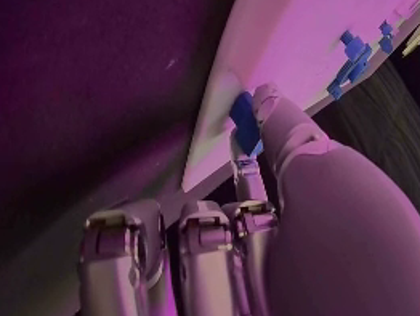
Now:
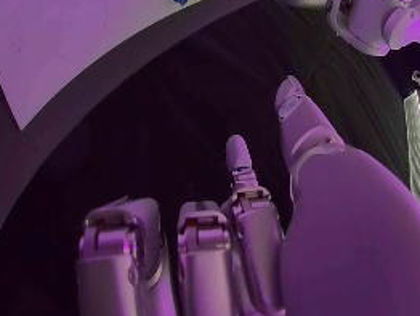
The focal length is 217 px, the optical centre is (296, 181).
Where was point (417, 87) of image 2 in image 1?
out of view
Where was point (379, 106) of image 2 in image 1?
out of view
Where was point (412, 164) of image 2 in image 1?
out of view
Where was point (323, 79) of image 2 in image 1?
[390, 160]
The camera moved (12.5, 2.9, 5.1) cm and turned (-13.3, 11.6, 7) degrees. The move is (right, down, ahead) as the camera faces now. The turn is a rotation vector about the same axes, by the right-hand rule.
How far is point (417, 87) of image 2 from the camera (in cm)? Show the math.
Match in image 1: out of view, so can't triangulate
Estimated depth: about 279.6 cm
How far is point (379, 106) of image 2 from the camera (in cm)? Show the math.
Match in image 1: out of view, so can't triangulate
Estimated depth: about 190.8 cm
